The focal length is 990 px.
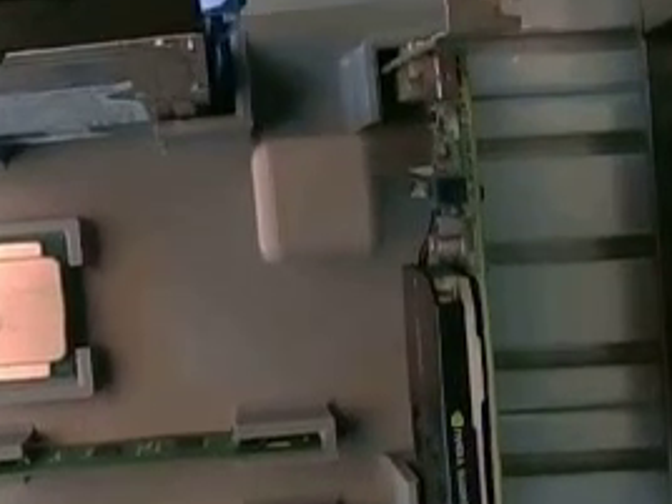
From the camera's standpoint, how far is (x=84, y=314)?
0.361 meters

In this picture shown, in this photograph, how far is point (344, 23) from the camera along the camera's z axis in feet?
1.223

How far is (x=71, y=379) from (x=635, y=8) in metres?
0.254

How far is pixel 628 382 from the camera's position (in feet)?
1.291

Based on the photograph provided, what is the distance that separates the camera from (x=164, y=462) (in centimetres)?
36.6

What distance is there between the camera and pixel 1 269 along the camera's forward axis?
13.54 inches

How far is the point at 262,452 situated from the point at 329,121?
12.3cm

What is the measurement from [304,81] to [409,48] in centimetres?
6.1

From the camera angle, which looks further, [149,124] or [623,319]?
[623,319]

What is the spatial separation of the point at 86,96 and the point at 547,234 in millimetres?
194

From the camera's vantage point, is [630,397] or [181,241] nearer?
[181,241]

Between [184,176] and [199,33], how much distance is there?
14.9 centimetres

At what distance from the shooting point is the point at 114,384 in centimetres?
36.3

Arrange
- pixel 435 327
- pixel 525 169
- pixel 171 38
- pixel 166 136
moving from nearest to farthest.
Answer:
pixel 171 38 → pixel 435 327 → pixel 166 136 → pixel 525 169

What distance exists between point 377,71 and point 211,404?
135 mm

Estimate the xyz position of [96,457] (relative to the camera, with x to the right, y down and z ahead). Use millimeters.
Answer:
(-84, 73, 344)

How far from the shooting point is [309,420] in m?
0.351

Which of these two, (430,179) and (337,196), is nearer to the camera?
(337,196)

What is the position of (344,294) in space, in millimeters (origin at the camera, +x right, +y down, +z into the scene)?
(3, 16, 372)

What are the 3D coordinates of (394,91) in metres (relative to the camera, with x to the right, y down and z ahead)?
(0.020, -0.055, 0.344)

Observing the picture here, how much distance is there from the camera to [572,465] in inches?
15.55

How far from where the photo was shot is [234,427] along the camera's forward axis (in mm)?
355

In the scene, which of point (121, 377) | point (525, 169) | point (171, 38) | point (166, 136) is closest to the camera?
point (171, 38)
